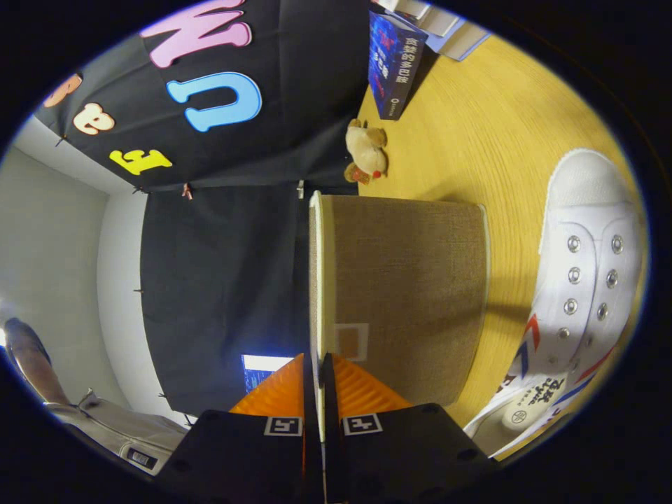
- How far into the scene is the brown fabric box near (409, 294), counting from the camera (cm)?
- roughly 17.5 centimetres
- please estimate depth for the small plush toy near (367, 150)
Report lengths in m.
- roughly 0.489 metres
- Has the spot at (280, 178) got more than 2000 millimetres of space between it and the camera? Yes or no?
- no
